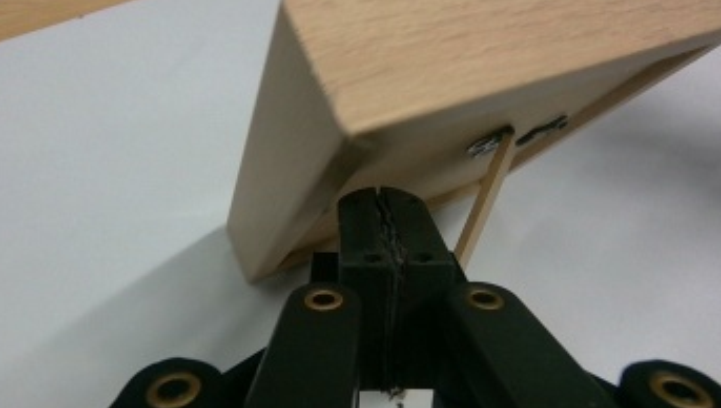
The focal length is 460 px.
the spot at pixel (400, 133) distance to camera: 6.7 cm
the spot at pixel (83, 402) camera distance: 13.4 cm
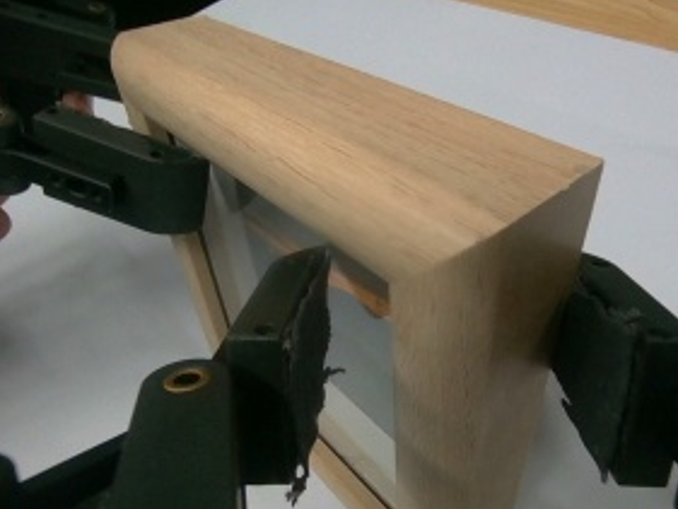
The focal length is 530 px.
the spot at pixel (220, 15) distance to camera: 46.9 cm
the spot at pixel (100, 186) camera distance: 13.0 cm
